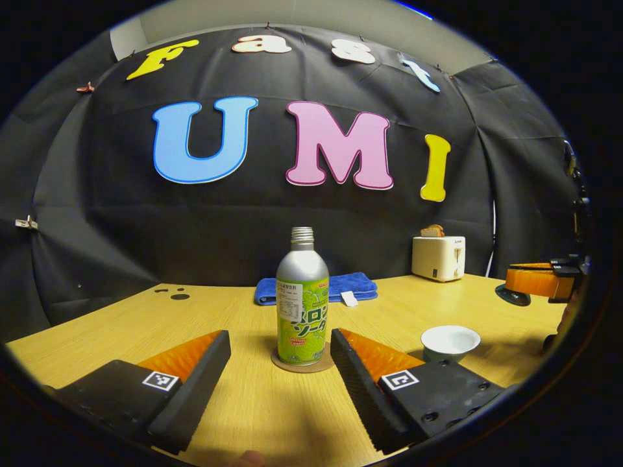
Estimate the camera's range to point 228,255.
approx. 558 millimetres
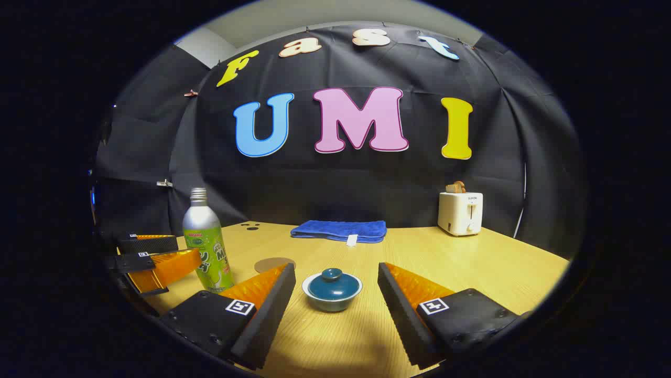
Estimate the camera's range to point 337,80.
approx. 559 millimetres
